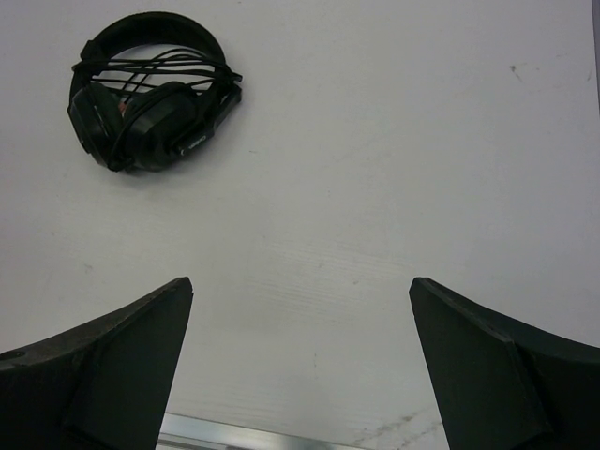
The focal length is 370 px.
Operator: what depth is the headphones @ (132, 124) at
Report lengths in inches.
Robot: 13.2 in
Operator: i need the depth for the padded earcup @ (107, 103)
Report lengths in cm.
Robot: 34.5 cm
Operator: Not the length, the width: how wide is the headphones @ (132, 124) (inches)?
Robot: 7.1 in
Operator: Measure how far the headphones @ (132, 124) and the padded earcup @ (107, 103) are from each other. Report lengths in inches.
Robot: 1.5 in
